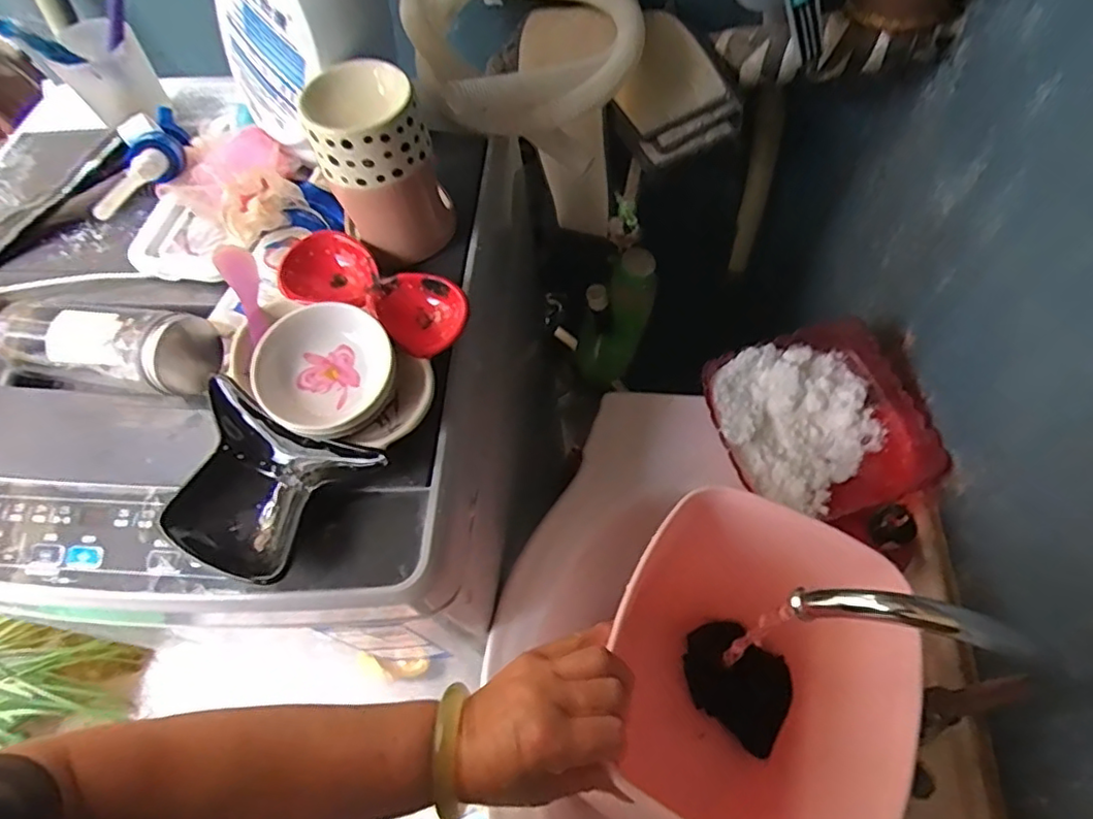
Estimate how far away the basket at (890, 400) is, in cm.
65.6
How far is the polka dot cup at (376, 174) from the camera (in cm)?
47.4
